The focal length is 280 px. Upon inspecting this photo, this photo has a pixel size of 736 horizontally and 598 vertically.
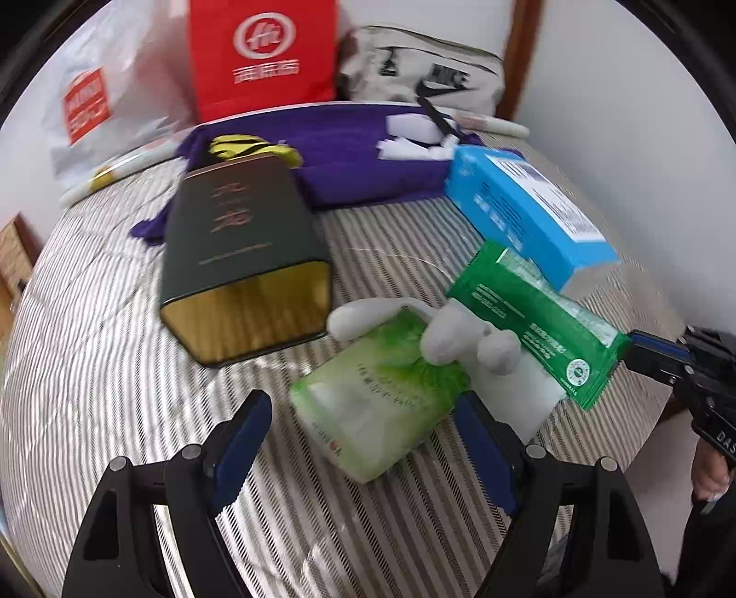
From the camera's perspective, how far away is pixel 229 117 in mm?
282

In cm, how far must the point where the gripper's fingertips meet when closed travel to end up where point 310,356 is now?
4.0

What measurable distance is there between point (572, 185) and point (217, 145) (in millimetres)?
557

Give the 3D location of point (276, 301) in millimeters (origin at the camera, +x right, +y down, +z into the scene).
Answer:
(-38, -8, 121)

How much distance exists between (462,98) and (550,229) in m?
0.418

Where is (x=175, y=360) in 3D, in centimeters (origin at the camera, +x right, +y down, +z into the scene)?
(-11.4, 2.5, 14.2)

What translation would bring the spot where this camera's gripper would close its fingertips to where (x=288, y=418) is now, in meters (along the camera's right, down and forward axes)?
(-0.038, 0.016, 0.004)

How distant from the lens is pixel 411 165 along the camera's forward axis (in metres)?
0.220

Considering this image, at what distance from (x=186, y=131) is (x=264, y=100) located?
0.452ft

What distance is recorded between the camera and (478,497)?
118 mm

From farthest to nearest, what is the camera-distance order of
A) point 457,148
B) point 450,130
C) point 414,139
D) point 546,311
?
1. point 414,139
2. point 450,130
3. point 457,148
4. point 546,311

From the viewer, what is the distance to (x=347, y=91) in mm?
392

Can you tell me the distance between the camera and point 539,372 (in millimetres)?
137

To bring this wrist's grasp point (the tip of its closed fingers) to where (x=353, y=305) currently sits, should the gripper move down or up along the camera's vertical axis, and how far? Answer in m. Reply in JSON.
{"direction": "up", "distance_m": 0.042}

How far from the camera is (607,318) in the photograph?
0.642 ft

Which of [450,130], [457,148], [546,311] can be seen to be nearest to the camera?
[546,311]

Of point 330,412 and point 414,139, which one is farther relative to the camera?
point 414,139

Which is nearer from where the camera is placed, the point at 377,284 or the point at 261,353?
the point at 261,353

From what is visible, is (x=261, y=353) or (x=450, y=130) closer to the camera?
(x=261, y=353)

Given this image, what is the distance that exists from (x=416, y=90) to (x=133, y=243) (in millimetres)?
472

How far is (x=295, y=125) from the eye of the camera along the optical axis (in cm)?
30.4

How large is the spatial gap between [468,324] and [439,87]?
481 millimetres

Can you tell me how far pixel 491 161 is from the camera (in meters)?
0.197

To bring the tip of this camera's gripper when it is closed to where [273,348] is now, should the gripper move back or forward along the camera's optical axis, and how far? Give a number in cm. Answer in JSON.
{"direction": "forward", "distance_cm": 2.1}

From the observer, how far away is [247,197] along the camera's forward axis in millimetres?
129

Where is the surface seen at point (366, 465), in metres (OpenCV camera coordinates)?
(0.001, 0.060, 0.106)

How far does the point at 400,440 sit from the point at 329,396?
0.119ft
